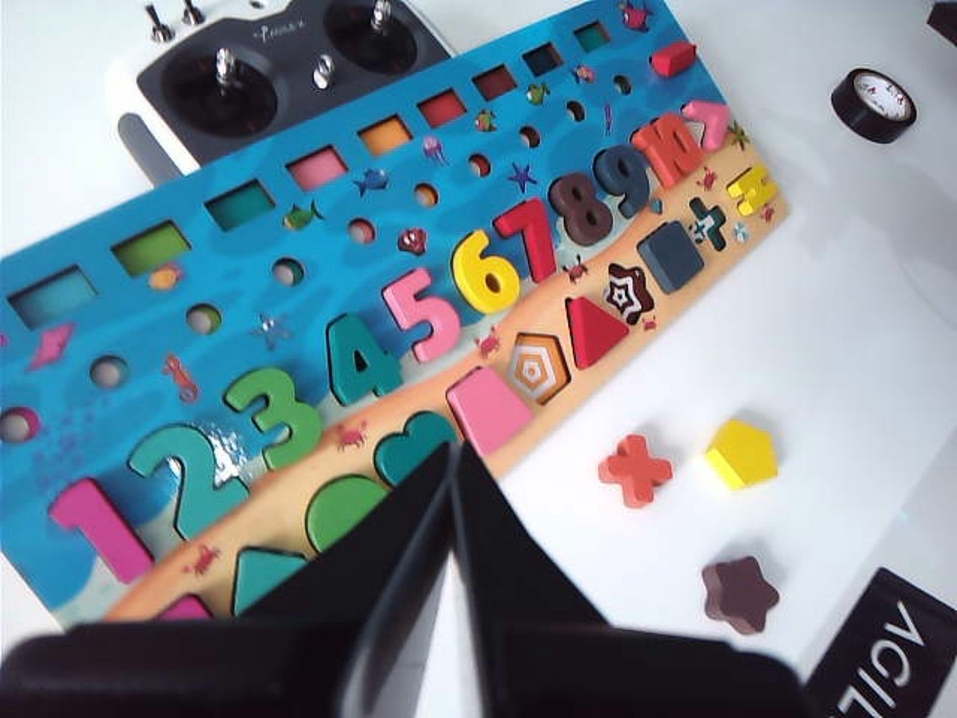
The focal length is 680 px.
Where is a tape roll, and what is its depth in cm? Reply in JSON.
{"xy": [869, 100], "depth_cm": 55.1}
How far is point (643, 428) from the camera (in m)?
0.349
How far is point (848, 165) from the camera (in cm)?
51.1
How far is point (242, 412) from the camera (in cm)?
26.2
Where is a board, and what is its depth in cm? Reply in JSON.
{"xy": [423, 268], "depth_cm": 30.3}
